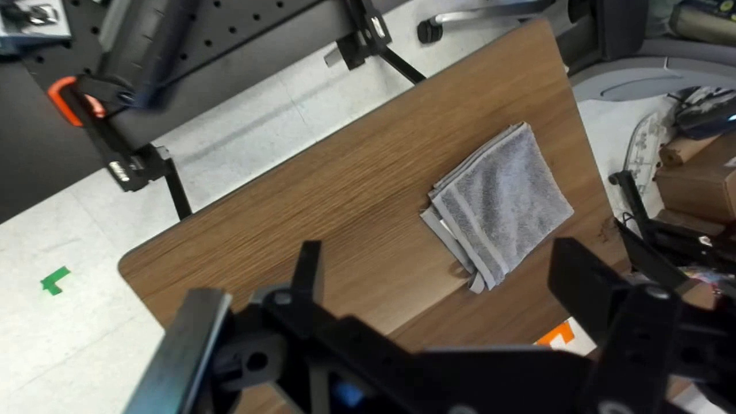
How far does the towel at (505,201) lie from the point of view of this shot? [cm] 61.6
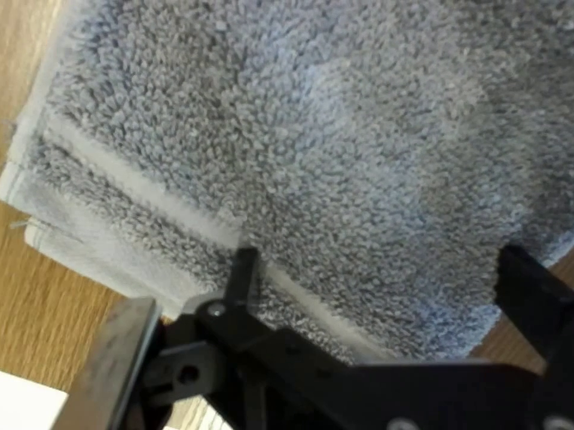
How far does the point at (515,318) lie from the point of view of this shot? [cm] 14.3
